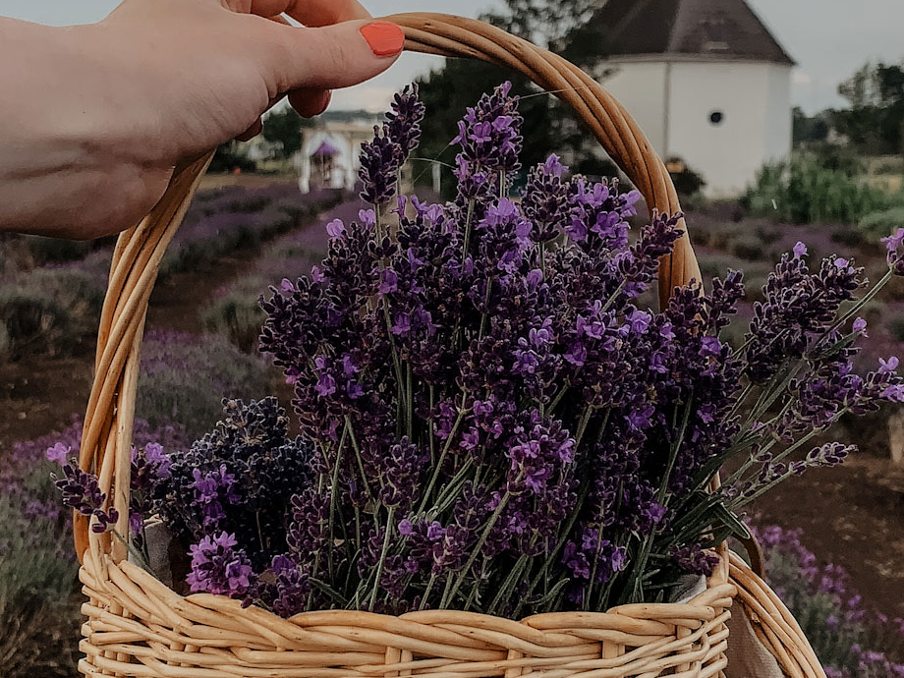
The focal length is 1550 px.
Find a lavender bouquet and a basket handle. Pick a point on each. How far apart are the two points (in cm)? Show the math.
Lavender bouquet: pixel (515, 400), depth ≈ 46.8 cm
Basket handle: pixel (183, 193), depth ≈ 50.8 cm
Difference in the image plane ≈ 12.5 cm
Depth difference = 50.8 − 46.8 = 4.0 cm
Straight-line distance = √(difference in the image plane² + depth difference²) = √(12.5² + 4.0²) = 13.1 cm
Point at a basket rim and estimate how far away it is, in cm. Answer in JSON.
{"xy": [402, 625], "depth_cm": 41.7}
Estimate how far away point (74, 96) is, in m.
0.420
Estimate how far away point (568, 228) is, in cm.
52.2
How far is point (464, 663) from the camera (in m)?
0.428
